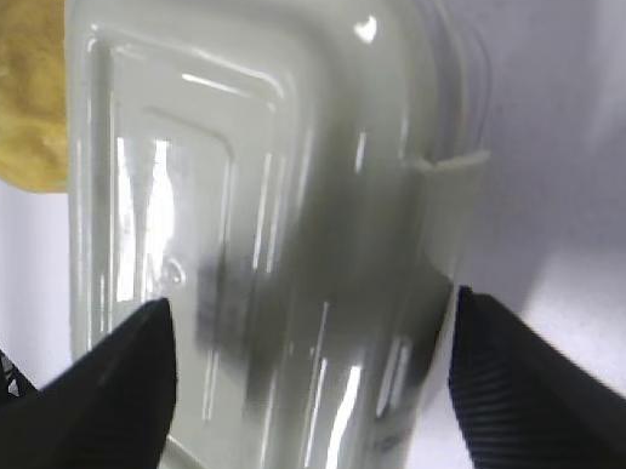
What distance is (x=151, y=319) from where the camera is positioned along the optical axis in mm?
103

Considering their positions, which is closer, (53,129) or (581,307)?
(581,307)

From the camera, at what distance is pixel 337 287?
0.094 metres

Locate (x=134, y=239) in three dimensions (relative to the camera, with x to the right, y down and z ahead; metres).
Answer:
(-0.038, 0.001, 0.129)

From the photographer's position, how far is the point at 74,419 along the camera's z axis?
76 mm

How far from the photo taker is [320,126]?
0.280ft

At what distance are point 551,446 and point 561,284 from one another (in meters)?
0.068

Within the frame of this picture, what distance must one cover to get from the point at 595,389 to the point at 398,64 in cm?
5.3

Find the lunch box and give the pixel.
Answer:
(259, 186)

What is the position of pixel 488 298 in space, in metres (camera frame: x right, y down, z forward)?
(0.033, 0.012, 0.114)

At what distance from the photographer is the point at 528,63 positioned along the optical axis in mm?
132

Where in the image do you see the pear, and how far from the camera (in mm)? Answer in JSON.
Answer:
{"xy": [3, 78], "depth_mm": 184}

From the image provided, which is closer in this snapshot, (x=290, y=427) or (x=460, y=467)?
(x=290, y=427)

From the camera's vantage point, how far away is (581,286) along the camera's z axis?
0.445 feet

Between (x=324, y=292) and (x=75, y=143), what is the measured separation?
0.248 feet

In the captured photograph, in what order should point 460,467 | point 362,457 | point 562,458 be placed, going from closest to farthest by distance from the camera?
point 562,458 < point 362,457 < point 460,467

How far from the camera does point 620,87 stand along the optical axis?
12.1 centimetres

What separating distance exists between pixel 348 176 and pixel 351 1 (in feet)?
0.081

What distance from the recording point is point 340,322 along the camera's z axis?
0.318 ft
